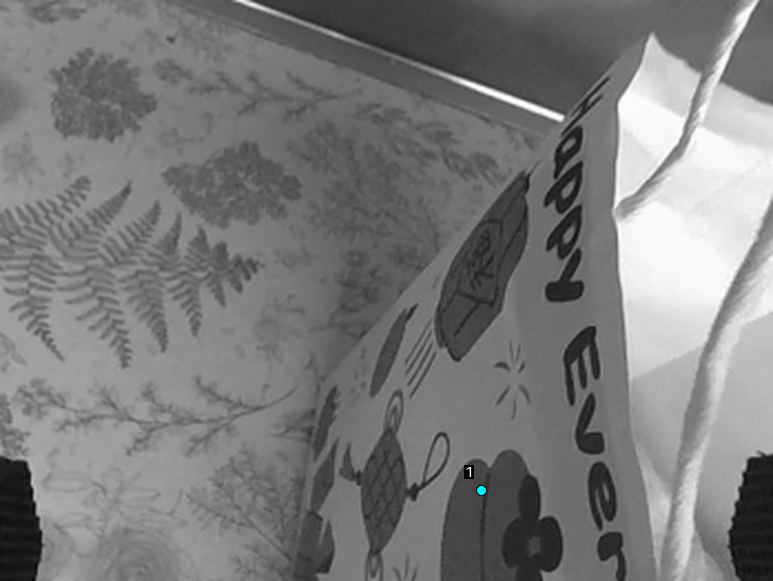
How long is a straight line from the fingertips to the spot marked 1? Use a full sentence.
The Euclidean distance from the gripper fingertips to the spot marked 1 is 5.5 inches.
